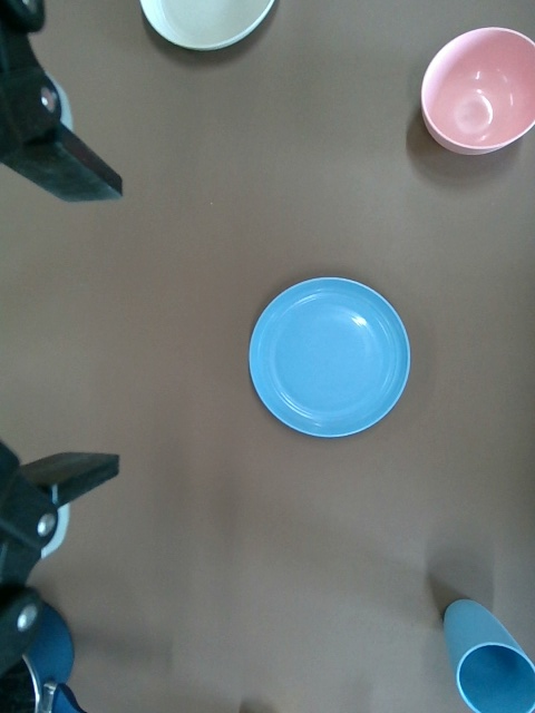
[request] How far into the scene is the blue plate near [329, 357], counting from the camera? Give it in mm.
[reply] 554 millimetres
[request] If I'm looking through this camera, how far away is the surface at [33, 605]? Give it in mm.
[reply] 99 millimetres
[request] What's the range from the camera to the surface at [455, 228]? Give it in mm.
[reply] 536 millimetres
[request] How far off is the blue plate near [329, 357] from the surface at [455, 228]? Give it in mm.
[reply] 224 millimetres
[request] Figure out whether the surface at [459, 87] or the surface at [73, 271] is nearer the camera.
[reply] the surface at [459, 87]
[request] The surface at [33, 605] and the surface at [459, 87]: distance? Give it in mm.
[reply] 646 millimetres
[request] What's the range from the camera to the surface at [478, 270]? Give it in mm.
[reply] 532 millimetres
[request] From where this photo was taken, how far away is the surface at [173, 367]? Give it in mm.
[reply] 594 millimetres
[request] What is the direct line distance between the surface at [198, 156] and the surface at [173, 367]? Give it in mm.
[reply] 292 millimetres
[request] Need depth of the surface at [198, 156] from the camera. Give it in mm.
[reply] 590 millimetres
